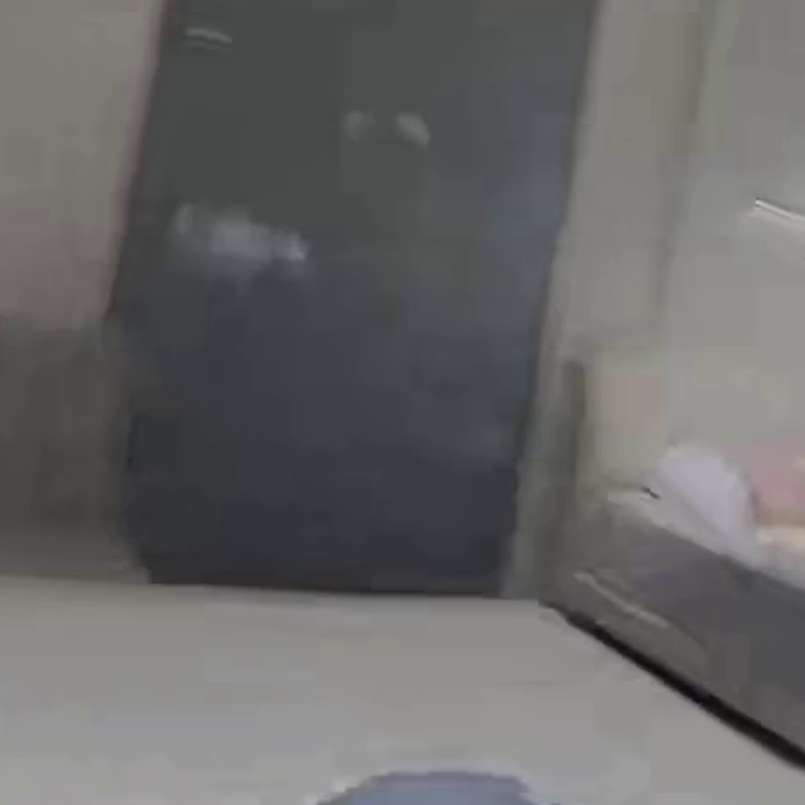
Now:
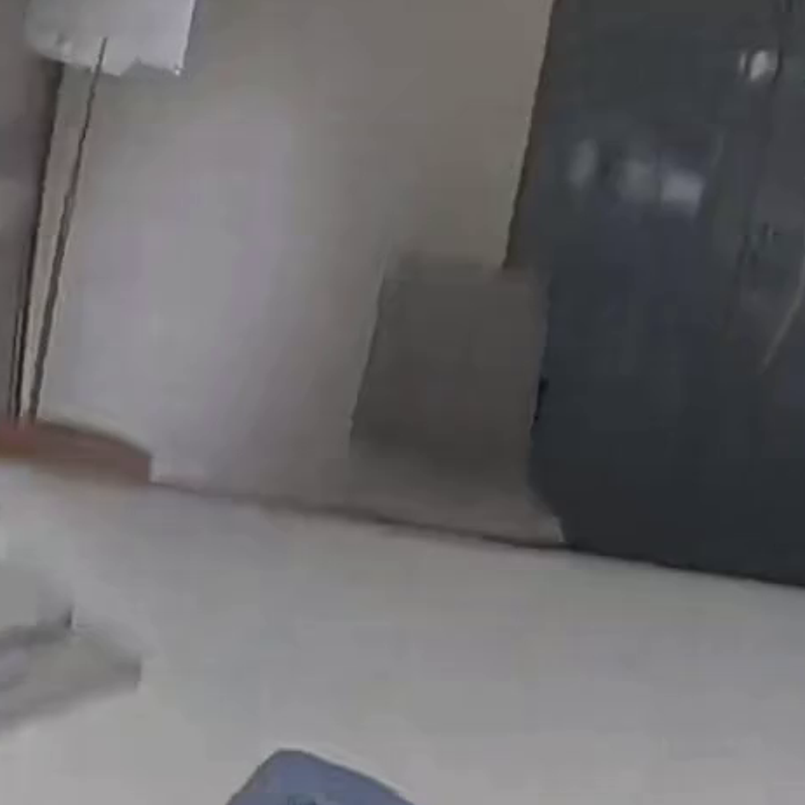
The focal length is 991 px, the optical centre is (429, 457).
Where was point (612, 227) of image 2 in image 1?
[215, 287]
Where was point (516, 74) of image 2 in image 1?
[110, 140]
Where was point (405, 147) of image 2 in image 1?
[1, 220]
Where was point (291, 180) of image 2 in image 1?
out of view
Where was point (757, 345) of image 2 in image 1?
[366, 394]
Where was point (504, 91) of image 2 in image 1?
[98, 158]
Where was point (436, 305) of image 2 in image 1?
[17, 370]
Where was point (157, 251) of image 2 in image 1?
out of view
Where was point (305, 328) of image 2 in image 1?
out of view
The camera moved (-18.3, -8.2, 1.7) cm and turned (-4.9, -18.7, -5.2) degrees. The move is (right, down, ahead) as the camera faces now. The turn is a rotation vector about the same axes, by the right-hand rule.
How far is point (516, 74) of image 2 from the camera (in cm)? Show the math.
In image 1: (110, 140)
Lens distortion: too large to triangulate
Estimated depth ≈ 269.5 cm
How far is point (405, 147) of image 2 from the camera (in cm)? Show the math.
In image 1: (1, 220)
Lens distortion: too large to triangulate
Estimated depth ≈ 273.4 cm
